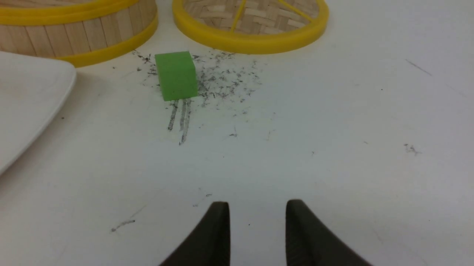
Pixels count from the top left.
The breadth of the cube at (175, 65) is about 0.036 meters.
